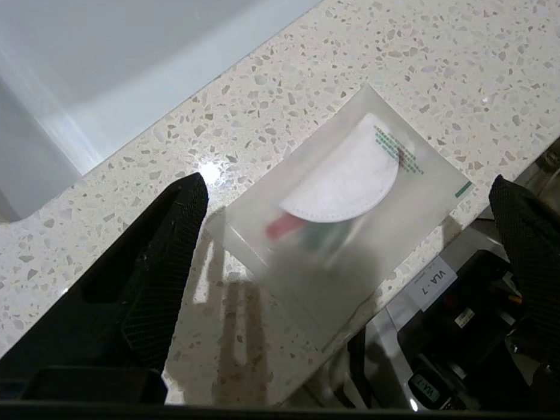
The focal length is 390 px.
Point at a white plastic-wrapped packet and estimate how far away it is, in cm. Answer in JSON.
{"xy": [326, 224], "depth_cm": 17.1}
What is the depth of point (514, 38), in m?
0.197
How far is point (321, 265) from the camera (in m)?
0.167
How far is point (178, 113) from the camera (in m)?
0.179
